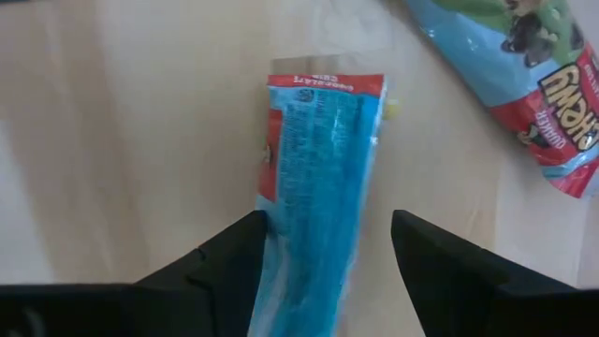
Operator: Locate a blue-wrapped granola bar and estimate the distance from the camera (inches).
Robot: (318, 159), 3.8 inches
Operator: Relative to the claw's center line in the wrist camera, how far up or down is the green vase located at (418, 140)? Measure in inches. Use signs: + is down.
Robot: Not in this picture.
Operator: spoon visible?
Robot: Nope.
